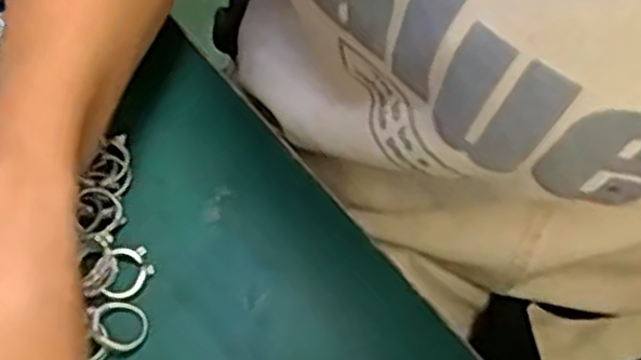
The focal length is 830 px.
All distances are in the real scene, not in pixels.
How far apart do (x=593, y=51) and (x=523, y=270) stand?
0.552 ft

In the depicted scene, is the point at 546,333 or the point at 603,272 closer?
the point at 603,272

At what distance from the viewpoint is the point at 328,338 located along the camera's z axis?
0.341 m

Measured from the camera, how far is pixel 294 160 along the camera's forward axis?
0.382 metres

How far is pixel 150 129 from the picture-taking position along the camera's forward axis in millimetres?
382

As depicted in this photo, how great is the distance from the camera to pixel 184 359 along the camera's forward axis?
0.329m

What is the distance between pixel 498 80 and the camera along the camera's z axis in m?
0.230

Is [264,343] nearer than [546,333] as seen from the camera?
Yes

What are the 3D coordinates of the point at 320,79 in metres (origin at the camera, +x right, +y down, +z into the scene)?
(0.000, -0.043, 0.350)

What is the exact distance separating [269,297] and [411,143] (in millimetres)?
103

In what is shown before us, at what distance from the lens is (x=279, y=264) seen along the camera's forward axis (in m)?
0.355

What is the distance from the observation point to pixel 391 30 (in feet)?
0.820

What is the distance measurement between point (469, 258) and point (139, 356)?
0.145m

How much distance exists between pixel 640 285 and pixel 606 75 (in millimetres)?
181

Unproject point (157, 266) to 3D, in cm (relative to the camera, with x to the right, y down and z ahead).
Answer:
(-6.9, 3.7, 34.8)

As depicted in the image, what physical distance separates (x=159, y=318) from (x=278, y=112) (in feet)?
0.367

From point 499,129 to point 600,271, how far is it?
5.81 inches

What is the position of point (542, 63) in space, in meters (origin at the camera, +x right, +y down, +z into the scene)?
(0.057, -0.031, 0.220)

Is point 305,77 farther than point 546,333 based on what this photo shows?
No

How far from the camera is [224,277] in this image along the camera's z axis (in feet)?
1.147

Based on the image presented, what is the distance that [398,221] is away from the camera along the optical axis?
37.1 cm
